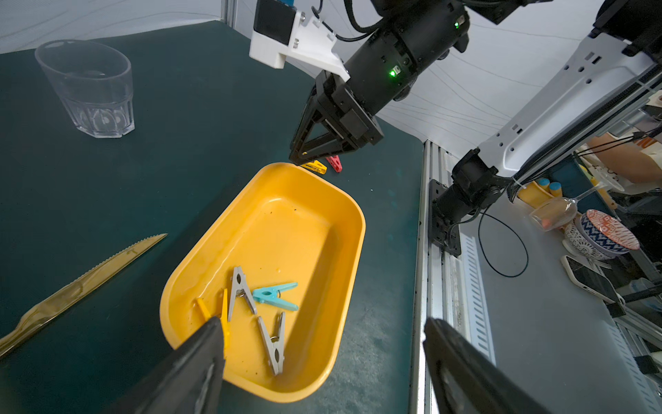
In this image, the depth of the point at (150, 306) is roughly 0.231 m.
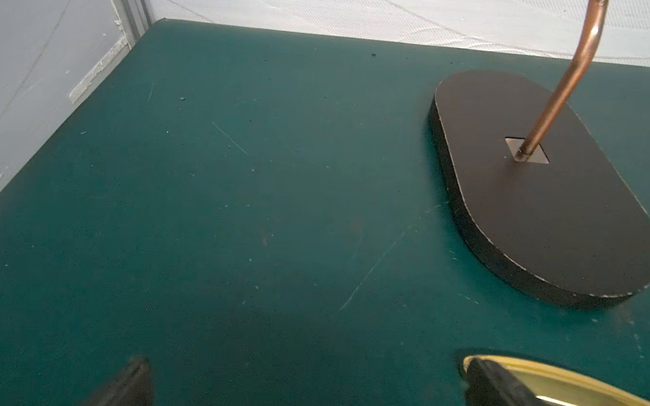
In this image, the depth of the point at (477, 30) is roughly 0.370 m.
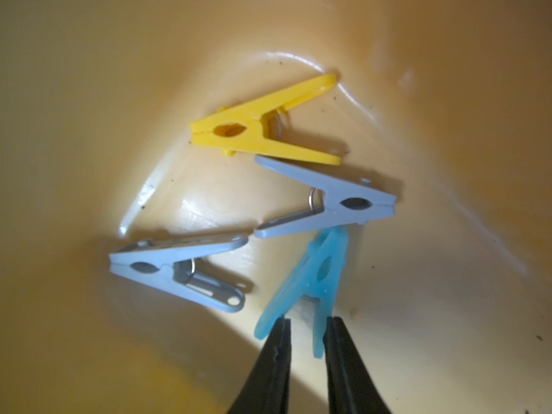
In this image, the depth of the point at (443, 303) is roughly 0.101 m.
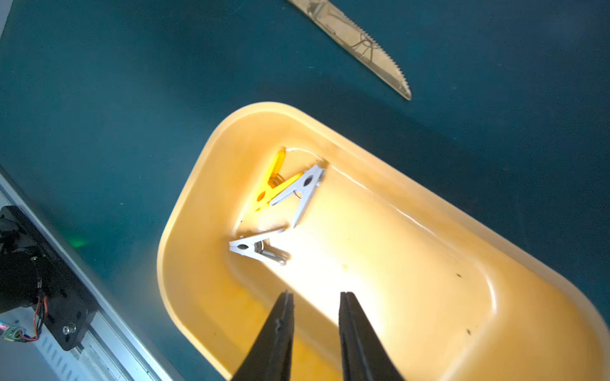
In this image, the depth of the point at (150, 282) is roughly 0.240 m.
